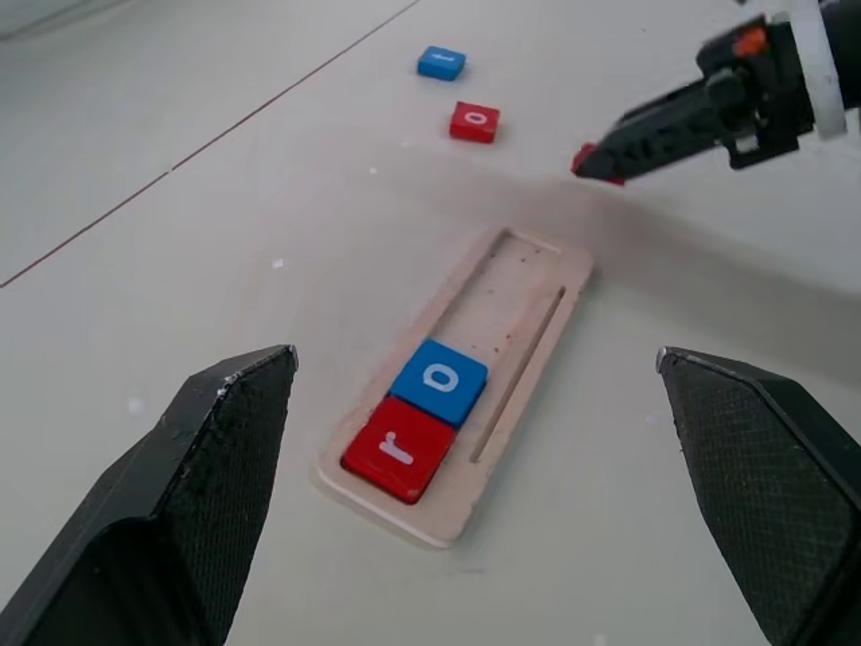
Q1. The wooden tray @ (503, 308) — how wide is it in reality? Report lengths in millimetres. Just the number.
A1. 61

Q2. How far into the scene is the wooden tray @ (503, 308), counting from the camera? Report lengths in millimetres. Just the number.
A2. 250

